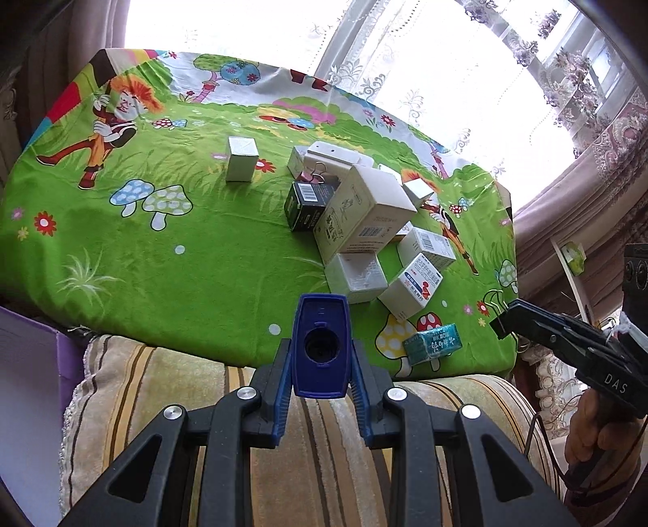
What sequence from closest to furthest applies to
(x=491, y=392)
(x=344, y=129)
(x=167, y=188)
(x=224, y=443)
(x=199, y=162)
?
1. (x=224, y=443)
2. (x=491, y=392)
3. (x=167, y=188)
4. (x=199, y=162)
5. (x=344, y=129)

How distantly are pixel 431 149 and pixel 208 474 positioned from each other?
0.749 metres

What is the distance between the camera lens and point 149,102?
0.278 meters

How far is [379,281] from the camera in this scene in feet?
0.746

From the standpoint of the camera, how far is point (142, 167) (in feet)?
0.748

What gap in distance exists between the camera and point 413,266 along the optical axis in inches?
9.87

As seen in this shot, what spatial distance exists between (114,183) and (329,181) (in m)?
0.263

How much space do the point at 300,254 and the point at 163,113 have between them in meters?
0.368

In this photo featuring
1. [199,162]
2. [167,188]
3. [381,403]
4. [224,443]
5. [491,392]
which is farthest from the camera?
[199,162]

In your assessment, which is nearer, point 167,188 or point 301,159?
point 167,188

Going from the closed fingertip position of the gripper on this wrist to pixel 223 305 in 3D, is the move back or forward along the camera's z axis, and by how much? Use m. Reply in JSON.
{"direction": "forward", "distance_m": 0.065}

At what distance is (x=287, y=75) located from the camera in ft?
1.458

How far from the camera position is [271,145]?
341mm

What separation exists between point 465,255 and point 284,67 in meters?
0.645

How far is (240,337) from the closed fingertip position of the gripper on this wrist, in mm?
85

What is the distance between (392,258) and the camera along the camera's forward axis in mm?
306

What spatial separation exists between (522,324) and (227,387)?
0.192 metres

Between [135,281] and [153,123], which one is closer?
[135,281]

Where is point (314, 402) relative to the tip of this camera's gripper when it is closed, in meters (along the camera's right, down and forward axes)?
(-0.003, 0.039, 0.009)

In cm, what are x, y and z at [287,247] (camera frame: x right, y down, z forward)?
(-3.2, -3.4, 25.1)

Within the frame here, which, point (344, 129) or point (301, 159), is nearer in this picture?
point (301, 159)

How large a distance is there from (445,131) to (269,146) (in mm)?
583

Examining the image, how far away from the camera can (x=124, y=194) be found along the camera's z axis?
0.656 feet

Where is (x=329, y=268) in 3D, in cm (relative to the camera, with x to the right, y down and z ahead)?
(1.0, -1.2, 24.0)

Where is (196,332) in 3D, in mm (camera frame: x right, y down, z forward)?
(-95, 41, 175)

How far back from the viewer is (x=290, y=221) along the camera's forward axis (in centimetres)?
26.0

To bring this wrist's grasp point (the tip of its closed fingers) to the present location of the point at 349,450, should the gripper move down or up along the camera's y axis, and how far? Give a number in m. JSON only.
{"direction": "down", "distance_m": 0.060}
